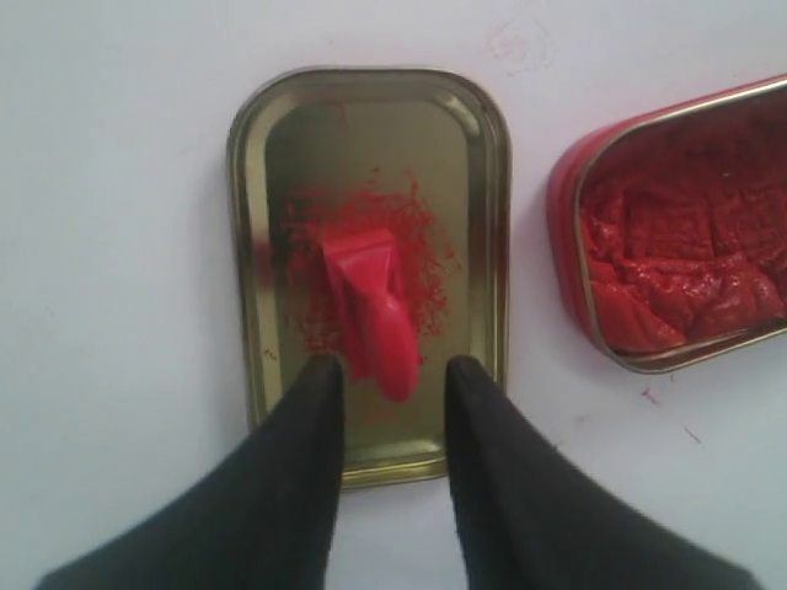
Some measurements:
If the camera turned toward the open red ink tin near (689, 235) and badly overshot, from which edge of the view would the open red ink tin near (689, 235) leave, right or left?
Left.
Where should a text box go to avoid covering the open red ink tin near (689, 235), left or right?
Left.
